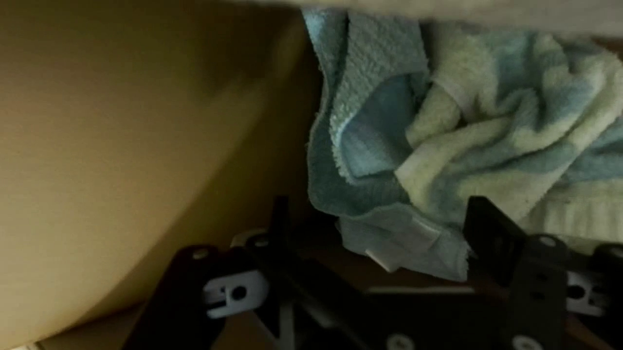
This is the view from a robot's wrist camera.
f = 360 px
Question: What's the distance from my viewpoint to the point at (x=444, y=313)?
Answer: 8.9 cm

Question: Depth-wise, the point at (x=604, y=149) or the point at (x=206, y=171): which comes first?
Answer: the point at (x=604, y=149)

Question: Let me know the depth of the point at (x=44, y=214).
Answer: 16.4 cm

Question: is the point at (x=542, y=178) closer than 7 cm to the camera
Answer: no

